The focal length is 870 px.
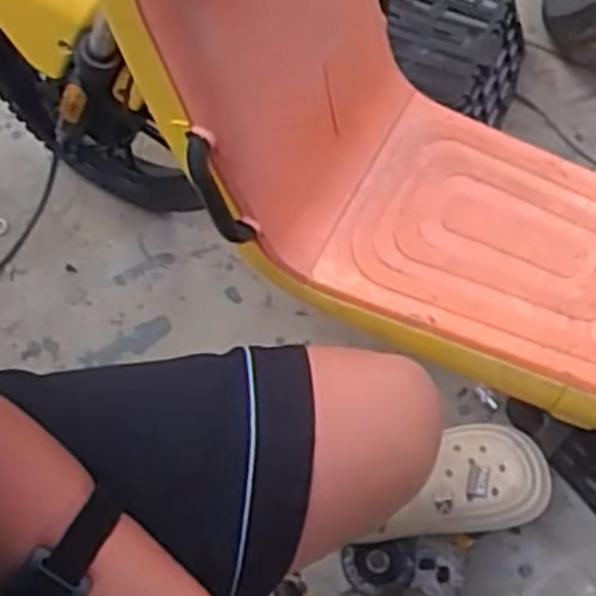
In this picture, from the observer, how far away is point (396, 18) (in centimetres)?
126.8

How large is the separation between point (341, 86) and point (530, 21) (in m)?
0.72

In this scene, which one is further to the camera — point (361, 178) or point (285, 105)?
point (361, 178)

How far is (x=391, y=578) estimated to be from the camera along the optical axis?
102.7cm

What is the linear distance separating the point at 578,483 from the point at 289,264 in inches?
18.47

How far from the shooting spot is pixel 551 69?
4.513 ft

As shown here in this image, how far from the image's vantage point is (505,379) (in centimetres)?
88.6

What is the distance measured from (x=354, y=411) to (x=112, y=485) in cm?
15.7

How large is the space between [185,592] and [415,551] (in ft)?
2.09

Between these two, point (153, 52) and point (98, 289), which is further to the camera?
point (98, 289)

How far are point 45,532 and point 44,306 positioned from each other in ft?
2.43

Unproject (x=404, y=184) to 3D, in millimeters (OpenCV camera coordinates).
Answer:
(113, -121, 931)

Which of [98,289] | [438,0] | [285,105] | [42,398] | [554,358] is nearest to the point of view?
[42,398]

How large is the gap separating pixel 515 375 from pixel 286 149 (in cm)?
32.1

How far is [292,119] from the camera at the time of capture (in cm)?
78.8

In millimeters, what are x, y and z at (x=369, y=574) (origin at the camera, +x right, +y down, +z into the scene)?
(85, 329, 1027)

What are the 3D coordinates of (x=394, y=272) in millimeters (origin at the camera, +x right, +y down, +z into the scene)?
(99, -26, 892)

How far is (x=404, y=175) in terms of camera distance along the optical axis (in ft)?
3.07

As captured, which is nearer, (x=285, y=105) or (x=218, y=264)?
(x=285, y=105)

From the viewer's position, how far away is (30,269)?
3.842 ft

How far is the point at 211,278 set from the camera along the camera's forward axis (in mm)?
1182

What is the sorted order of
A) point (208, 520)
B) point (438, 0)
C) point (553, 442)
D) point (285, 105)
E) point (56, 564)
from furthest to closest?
point (438, 0) → point (553, 442) → point (285, 105) → point (208, 520) → point (56, 564)

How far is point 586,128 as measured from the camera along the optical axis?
1.34 meters
